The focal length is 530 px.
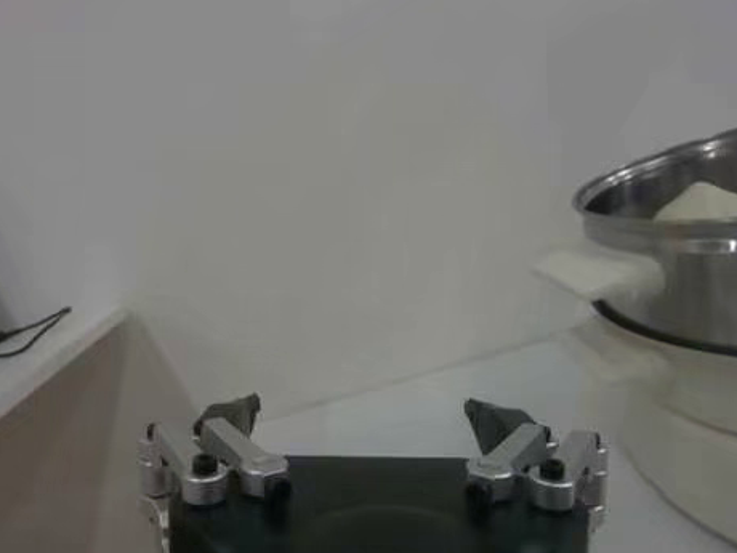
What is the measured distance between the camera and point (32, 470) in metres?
0.720

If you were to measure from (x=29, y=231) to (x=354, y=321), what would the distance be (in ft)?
1.383

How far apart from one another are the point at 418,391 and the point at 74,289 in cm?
45.5

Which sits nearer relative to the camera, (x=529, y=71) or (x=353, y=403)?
(x=529, y=71)

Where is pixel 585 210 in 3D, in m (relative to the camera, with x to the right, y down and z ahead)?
(0.144, -0.044, 0.357)

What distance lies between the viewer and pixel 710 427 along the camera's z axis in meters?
0.321

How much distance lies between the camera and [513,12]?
57.7cm

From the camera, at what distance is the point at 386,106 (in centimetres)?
60.3

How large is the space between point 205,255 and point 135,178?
123 mm

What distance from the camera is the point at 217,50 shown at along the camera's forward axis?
58.4 cm

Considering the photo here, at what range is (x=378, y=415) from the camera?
0.622 metres

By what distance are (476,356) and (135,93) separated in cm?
52.1

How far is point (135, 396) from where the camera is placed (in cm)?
69.5

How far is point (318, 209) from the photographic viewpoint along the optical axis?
24.92 inches

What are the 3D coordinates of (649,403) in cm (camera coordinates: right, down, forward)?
(18.9, 8.5, 36.2)

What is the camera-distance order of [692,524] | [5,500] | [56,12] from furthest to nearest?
1. [5,500]
2. [56,12]
3. [692,524]

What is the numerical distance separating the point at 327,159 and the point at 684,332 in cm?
42.3

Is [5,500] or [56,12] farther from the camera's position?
[5,500]

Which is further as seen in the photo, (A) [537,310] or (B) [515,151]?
(A) [537,310]

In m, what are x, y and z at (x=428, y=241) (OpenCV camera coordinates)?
(0.072, -0.043, 0.645)

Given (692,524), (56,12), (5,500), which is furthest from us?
(5,500)

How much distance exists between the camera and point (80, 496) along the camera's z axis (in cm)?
73.3

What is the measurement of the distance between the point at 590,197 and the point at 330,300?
0.345m
